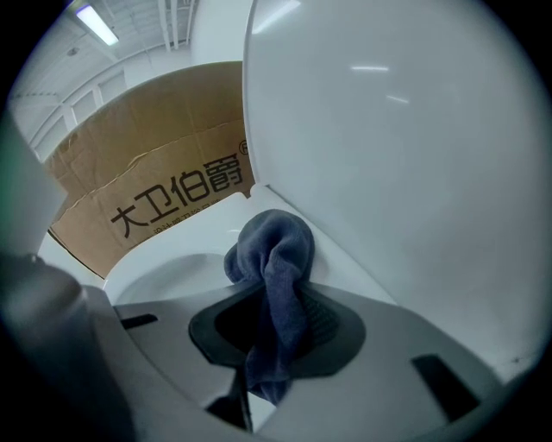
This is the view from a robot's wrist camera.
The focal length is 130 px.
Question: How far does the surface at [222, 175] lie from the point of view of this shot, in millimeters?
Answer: 284 mm.

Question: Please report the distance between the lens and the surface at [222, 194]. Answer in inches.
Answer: 12.1 in.

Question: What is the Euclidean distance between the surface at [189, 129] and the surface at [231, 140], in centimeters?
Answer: 9.0 cm.

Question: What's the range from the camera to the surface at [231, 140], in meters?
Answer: 0.248 m.

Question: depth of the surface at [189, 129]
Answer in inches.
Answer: 7.3 in.

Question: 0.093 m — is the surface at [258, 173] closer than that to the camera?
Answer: No.

